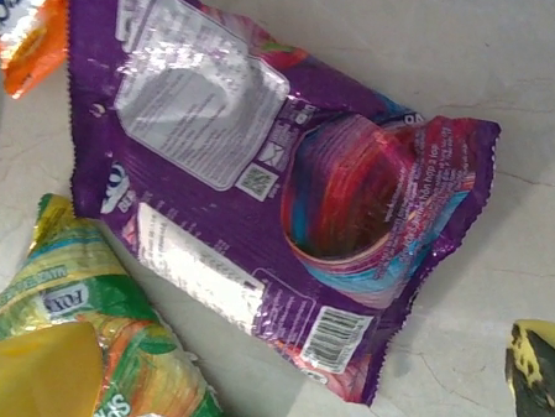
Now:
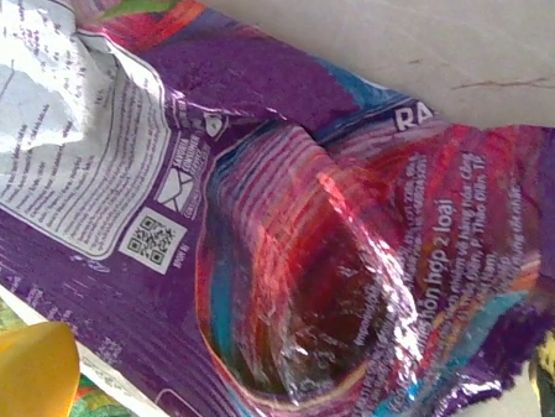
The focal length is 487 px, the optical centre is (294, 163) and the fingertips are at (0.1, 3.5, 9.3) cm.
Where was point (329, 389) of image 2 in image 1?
[367, 249]
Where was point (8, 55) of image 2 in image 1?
[196, 64]
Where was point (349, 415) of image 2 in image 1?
[376, 264]
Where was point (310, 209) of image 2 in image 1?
[367, 151]
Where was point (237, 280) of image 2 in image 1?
[312, 199]
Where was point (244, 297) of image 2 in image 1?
[316, 207]
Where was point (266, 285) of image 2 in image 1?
[335, 196]
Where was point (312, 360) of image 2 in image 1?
[359, 234]
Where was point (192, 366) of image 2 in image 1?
[277, 253]
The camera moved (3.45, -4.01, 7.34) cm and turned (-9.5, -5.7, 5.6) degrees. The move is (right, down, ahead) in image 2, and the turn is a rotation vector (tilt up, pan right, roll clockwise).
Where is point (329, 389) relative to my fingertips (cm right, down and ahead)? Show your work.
In image 1: (367, 249)
Lens distortion: small
With the camera's turn undone = (367, 249) rotated by (9.5, 5.7, -5.6) degrees = (420, 158)
Disparity in y = 158 - 389 = -231 px
Pixels from centre = 158 - 163 = -5 px
Depth = (focal length * move down - pixels from centre * move ahead) / disparity = (487 * (-4.01) - (-5) * 7.34) / (-231) = (-1952.87 - (-36.7)) / (-231) = -1916.17 / (-231) = 8.3 cm
Right of the camera = (x - centre x) * depth / focal length = (329 - 294) * 8.3 / 487 = 0.6 cm
Down from the camera = (y - centre y) * depth / focal length = (389 - 163) * 8.3 / 487 = 3.9 cm
Offset = (right, down, depth) - fingertips = (0.6, 3.9, 8.3) - (0.1, 3.5, 9.3) = (0.5, 0.4, -1.0) cm
Would the fingertips close on that exact spot? yes
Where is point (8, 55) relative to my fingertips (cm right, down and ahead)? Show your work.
In image 1: (196, 64)
Lens distortion: small
With the camera's turn undone = (196, 64) rotated by (9.5, 5.7, -5.6) degrees = (229, -13)
Disparity in x = 229 - 8 = 221 px
Pixels from centre = 229 - 294 = -65 px
Depth = (focal length * move right - pixels from centre * move ahead) / disparity = (487 * 3.45 - (-65) * 7.34) / 221 = (1680.15 - (-477.1)) / 221 = 2157.25 / 221 = 9.8 cm
Right of the camera = (x - centre x) * depth / focal length = (8 - 294) * 9.8 / 487 = -5.8 cm
Down from the camera = (y - centre y) * depth / focal length = (55 - 163) * 9.8 / 487 = -2.2 cm
Offset = (right, down, depth) - fingertips = (-5.8, -2.2, 9.8) - (0.1, 3.5, 9.3) = (-5.9, -5.7, 0.5) cm
Would the fingertips close on that exact spot? no
